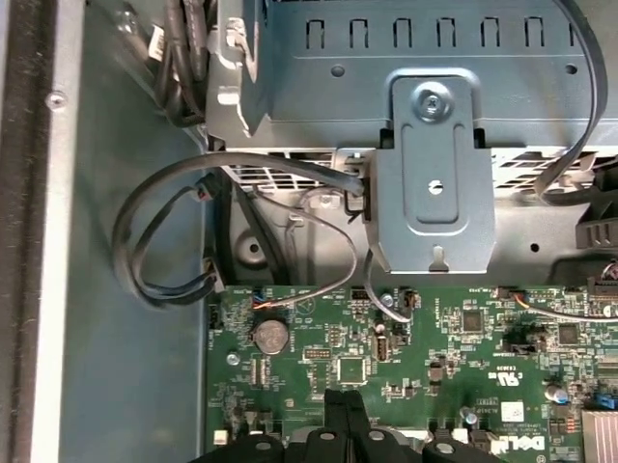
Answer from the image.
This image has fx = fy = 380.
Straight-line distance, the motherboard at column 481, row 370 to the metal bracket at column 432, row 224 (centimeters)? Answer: approx. 12.6 centimeters
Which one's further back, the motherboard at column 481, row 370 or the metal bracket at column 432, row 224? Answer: the motherboard
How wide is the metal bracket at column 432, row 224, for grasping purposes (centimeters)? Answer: approx. 4.9 centimeters
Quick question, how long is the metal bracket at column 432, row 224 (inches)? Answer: approx. 3.2 inches
